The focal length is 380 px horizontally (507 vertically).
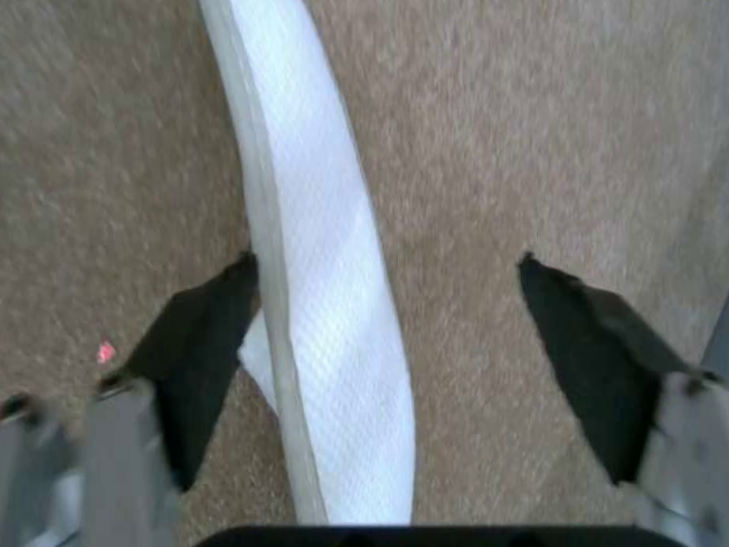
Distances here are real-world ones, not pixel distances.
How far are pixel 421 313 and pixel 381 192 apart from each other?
57 mm

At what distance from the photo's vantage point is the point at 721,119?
0.443 m

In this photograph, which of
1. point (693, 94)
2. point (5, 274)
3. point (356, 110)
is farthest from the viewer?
point (693, 94)

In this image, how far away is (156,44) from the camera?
0.167 meters

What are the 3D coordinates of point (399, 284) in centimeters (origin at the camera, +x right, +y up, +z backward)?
(2.0, -0.5, -21.5)

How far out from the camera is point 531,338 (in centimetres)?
27.4

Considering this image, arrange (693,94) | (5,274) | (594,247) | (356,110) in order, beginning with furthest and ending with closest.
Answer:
1. (693,94)
2. (594,247)
3. (356,110)
4. (5,274)

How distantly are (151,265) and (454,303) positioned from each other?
6.55 inches

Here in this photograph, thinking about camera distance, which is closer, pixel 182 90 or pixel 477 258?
pixel 182 90

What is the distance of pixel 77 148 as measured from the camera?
0.156 m

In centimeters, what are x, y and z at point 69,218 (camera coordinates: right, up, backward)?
(-12.1, 1.7, -15.4)

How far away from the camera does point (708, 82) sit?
429mm

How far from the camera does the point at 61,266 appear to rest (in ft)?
0.500

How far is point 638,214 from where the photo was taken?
13.95 inches

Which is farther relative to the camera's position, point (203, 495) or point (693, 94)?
point (693, 94)

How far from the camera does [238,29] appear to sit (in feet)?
0.470

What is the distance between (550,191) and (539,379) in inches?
4.14

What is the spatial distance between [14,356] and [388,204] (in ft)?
0.563

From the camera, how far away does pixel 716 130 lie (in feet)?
1.430

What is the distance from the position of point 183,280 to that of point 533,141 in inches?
9.54

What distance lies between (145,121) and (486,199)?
19.7 cm

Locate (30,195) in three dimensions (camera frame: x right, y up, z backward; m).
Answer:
(-0.132, 0.023, -0.149)
